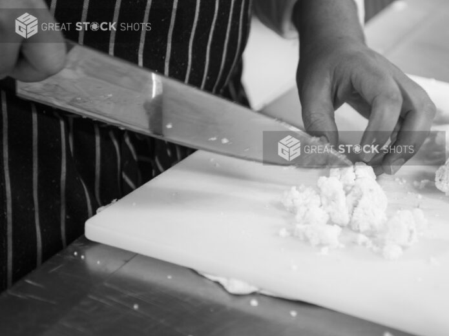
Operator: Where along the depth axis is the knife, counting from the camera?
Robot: Around 864 mm.
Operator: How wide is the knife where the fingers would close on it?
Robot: Around 42 mm.
